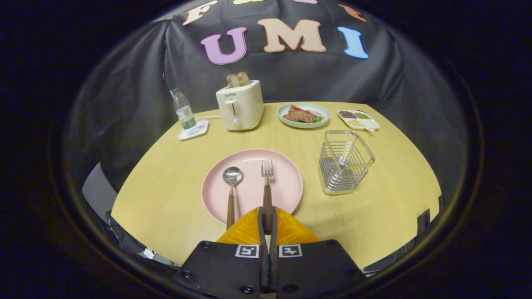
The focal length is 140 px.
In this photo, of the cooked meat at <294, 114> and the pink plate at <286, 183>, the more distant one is the cooked meat.
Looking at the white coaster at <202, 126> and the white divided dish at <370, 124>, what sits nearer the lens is the white divided dish.
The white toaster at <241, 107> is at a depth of 41 cm.
